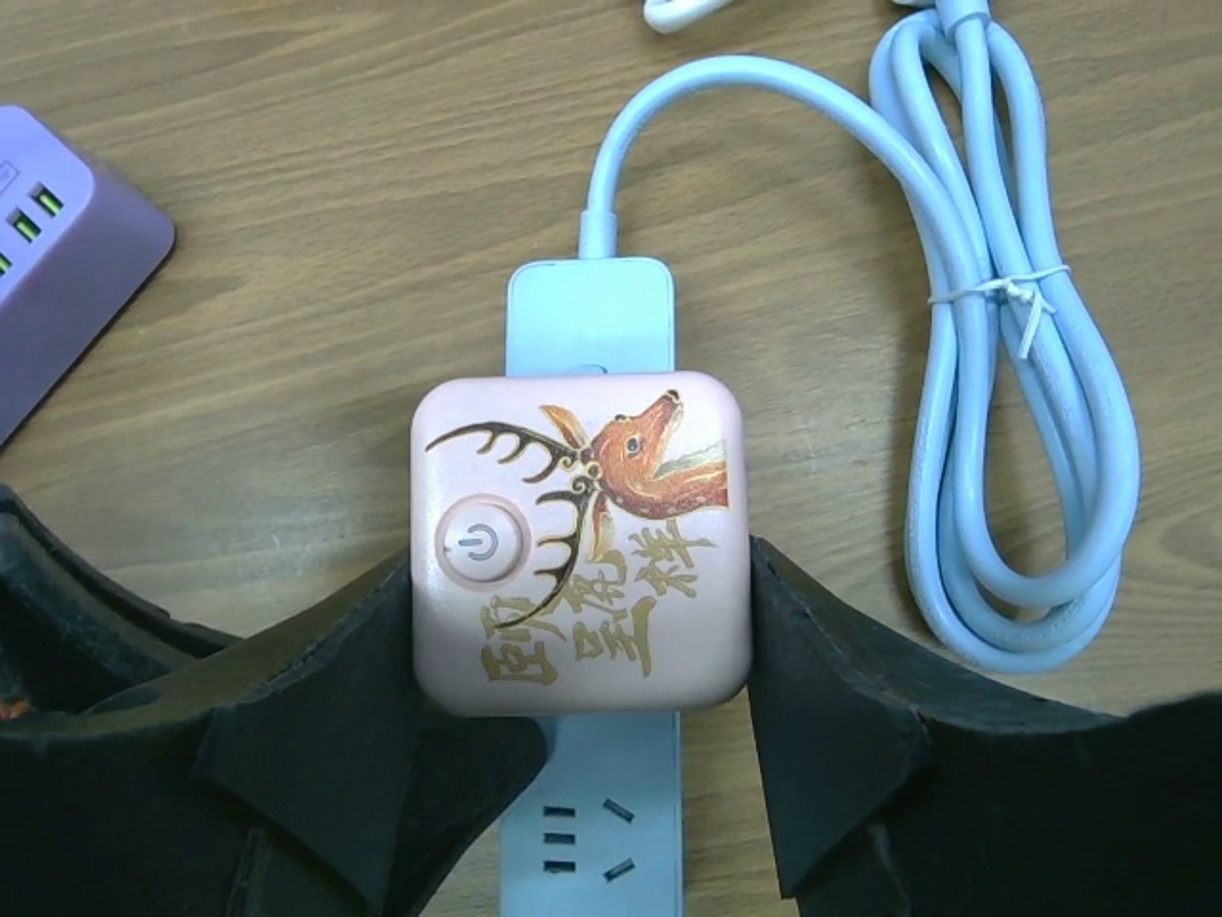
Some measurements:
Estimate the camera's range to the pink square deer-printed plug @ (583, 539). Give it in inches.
4.8 in

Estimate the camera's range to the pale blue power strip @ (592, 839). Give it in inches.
6.9 in

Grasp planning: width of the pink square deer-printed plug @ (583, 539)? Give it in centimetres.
5.5 cm

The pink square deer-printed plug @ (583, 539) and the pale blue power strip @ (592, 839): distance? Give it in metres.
0.093 m

